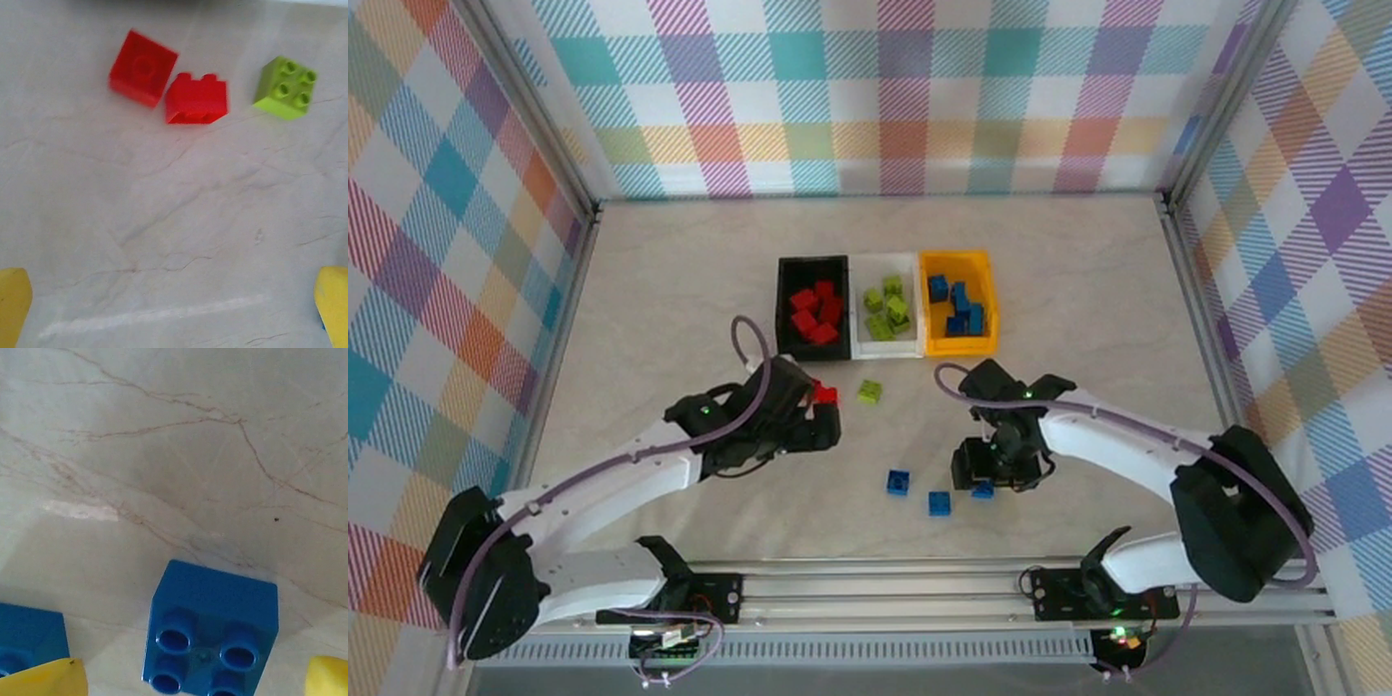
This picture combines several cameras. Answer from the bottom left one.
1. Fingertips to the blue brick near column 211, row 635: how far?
The gap is 1.3 cm.
